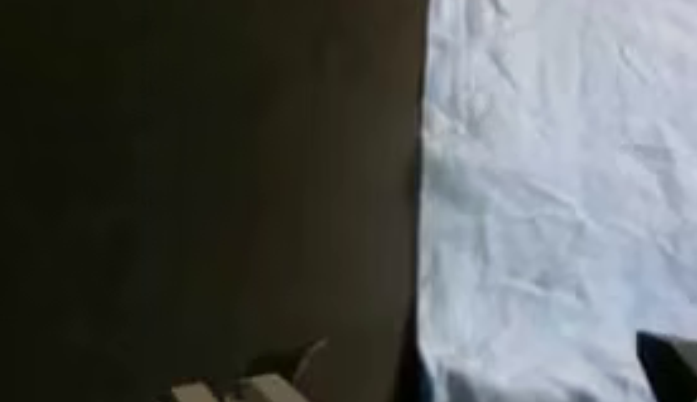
> Which one is deeper in the image, the point at (x=619, y=145) or the point at (x=3, y=360)?
It would be the point at (x=619, y=145).
> Is the gap between the camera and the point at (x=589, y=72) smaller than 0.63 m?
yes
> Give the 3D distance separating the point at (x=589, y=72) and the point at (x=112, y=292). Measure in m.
Close to 0.21 m.
> Please estimate how far the point at (x=3, y=360) lies from the point at (x=675, y=74). Measure in m.
Somewhere around 0.28 m.
> Tell me the distance from the viewpoint to the point at (x=94, y=340). Measure in m.
Close to 0.26 m.
